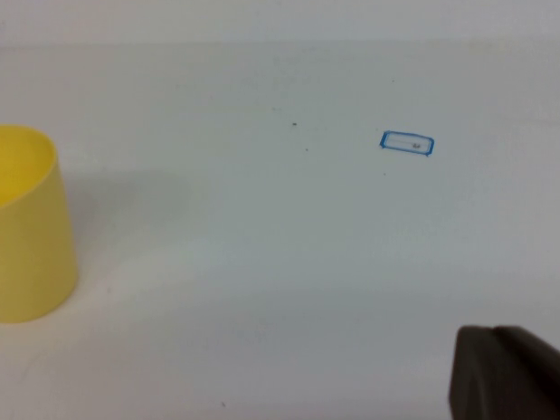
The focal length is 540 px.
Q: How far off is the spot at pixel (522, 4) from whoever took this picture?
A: 20.1in
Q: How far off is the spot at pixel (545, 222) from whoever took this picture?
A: 13.1in
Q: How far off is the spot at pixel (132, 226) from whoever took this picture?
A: 13.1in
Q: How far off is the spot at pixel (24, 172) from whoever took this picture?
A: 11.6in
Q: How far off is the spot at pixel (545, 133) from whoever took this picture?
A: 15.8in
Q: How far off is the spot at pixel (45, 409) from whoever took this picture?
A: 9.7in
